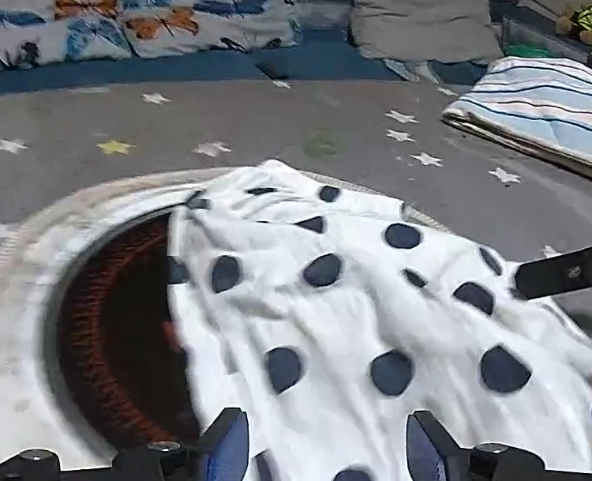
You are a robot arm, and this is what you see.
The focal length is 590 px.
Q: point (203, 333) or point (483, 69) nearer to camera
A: It looks like point (203, 333) is nearer.
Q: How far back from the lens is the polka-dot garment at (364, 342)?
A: I'd say 240 mm.
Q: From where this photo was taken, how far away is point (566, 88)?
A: Depth: 572 mm.
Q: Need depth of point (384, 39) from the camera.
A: Its depth is about 1960 mm.
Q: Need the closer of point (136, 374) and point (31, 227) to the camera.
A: Going with point (136, 374).
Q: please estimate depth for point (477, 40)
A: Looks like 2035 mm.
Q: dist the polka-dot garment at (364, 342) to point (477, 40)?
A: approx 2066 mm
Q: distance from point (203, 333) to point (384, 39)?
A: Roughly 1878 mm.
